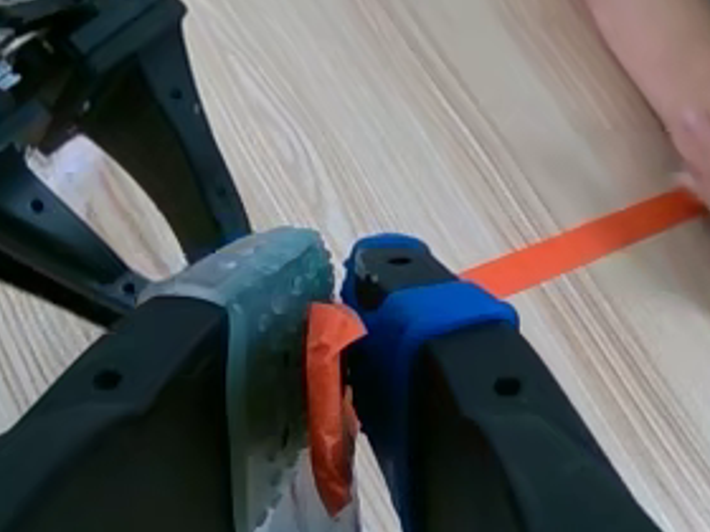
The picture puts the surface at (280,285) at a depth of 113 mm.
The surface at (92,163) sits 439 mm from the camera.
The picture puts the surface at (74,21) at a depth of 232 mm.
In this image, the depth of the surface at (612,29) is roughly 578 mm.
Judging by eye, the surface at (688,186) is 543 mm from the camera.
